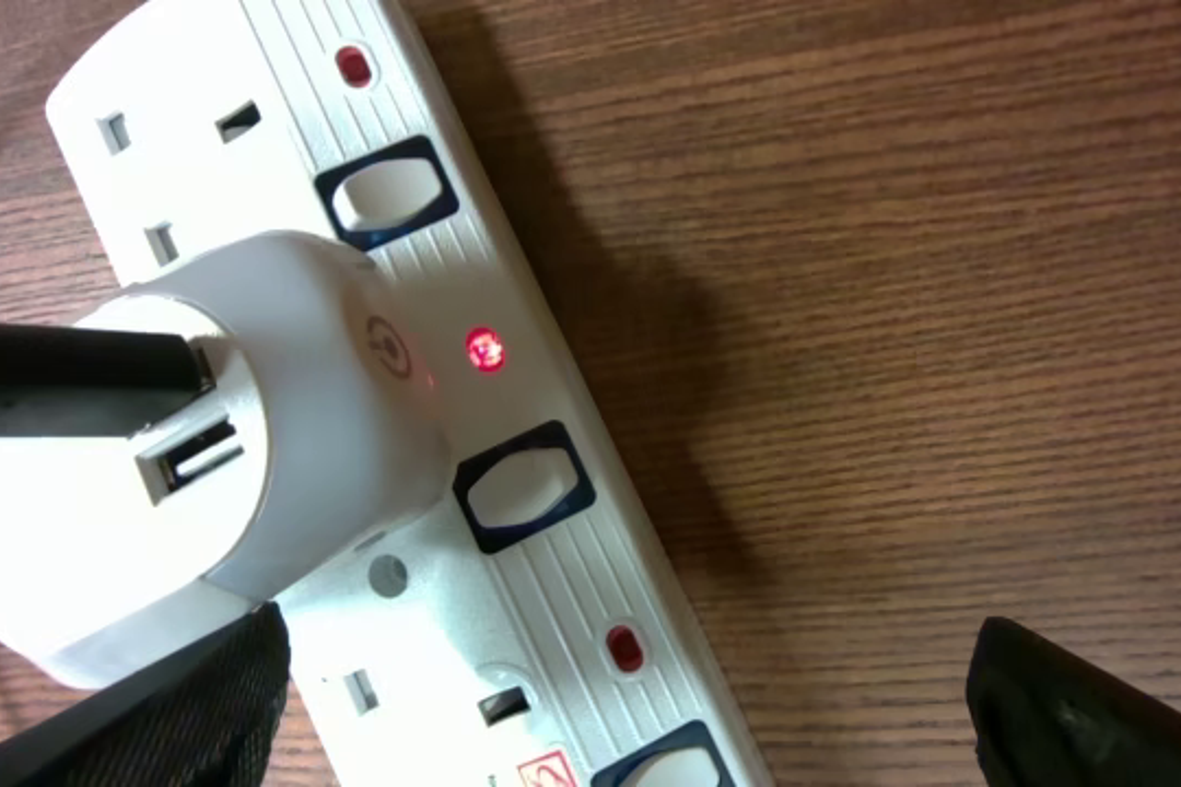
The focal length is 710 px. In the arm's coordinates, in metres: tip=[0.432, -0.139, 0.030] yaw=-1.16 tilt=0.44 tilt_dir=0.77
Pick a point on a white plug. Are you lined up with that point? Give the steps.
White plug: at (127, 536)
Where the gripper would land: (650, 602)
Error right in the picture ≈ -0.056 m
Error up in the picture ≈ 0.018 m
Picture right, in the arm's axes = (cos(yaw), sin(yaw)) = (cos(-1.16), sin(-1.16)) = (0.399, -0.917)
Picture up, in the arm's axes = (-sin(yaw), cos(yaw)) = (0.917, 0.399)
Move = error right · picture right + error up · picture up = -0.056 · (0.399, -0.917) + 0.018 · (0.917, 0.399) = (-0.006, 0.059) m
Target = tip + move = (0.432, -0.139) + (-0.006, 0.059) = (0.426, -0.080) m
Length of the move = √((-0.006)² + 0.059²) = 0.059 m
Lined up (within 0.02 m)? 0.059 ≥ 0.02, so no
